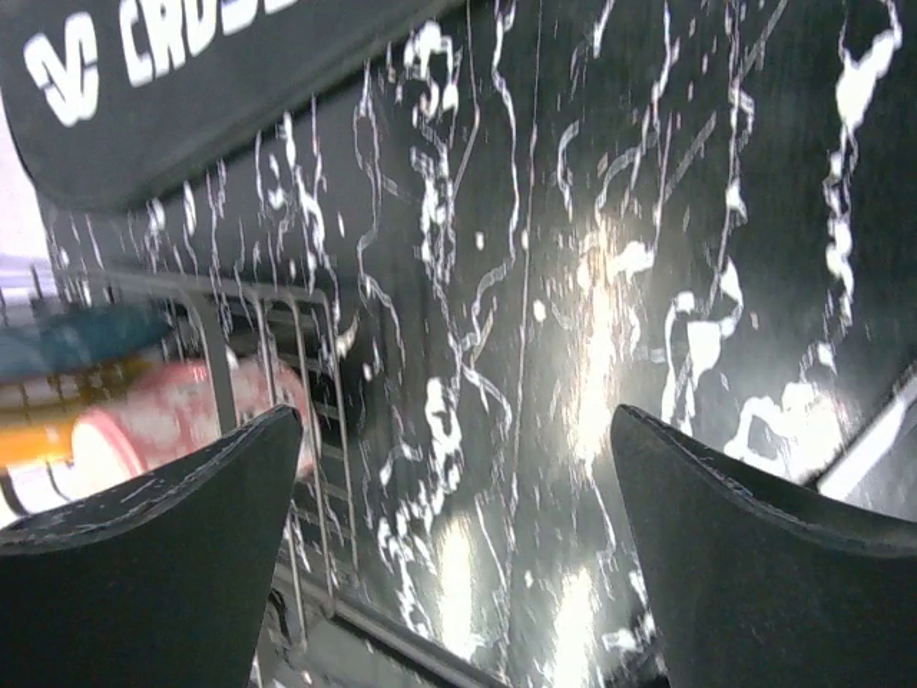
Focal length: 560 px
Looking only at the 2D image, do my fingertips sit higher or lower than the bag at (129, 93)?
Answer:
Lower
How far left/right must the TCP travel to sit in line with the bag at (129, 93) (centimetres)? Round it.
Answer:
26 centimeters to the left
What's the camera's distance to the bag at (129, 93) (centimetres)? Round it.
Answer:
Roughly 43 centimeters
